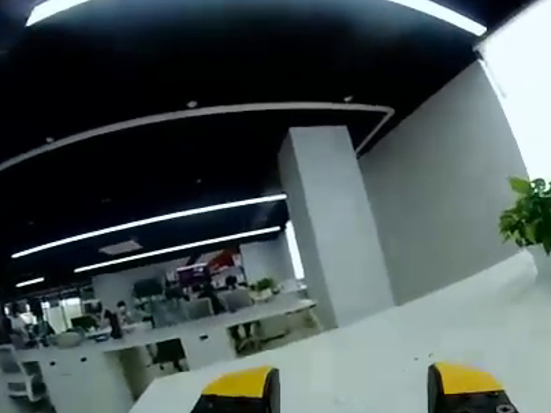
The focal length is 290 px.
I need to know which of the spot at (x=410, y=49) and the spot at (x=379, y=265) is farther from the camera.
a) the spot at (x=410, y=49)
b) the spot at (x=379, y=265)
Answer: b)
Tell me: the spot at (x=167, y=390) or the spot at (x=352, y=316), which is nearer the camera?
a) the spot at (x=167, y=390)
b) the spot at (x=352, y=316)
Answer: a)
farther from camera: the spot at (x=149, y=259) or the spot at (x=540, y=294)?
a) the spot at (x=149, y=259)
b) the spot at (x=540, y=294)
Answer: a)
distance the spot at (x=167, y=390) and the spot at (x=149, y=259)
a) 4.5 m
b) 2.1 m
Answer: a)
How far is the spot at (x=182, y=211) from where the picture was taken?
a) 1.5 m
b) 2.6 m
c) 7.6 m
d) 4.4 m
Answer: d)
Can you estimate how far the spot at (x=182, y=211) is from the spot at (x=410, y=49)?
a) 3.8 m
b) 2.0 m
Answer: a)
